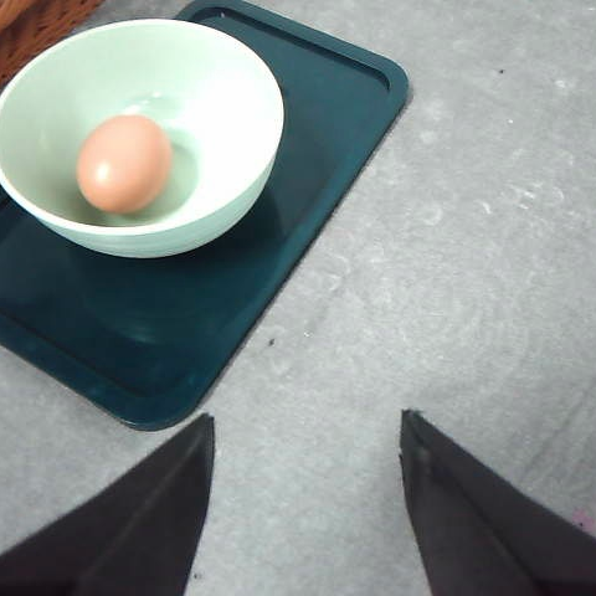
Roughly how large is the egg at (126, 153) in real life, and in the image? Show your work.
True size ≈ 5.1 cm
Edge pixels: (111, 212), (136, 115)
Apparent size = √((136 - 111)² + (212 - 115)²) = 100 px
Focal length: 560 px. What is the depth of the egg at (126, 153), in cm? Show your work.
Distance = focal length · true size / apparent size = 560 · 5.1 / 100 = 28.6 cm
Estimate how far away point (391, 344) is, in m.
0.278
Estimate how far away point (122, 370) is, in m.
0.265
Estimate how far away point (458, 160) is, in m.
0.332
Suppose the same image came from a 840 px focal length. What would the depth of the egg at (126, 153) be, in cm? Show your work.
Distance = focal length · true size / apparent size = 840 · 5.1 / 100 = 42.8 cm
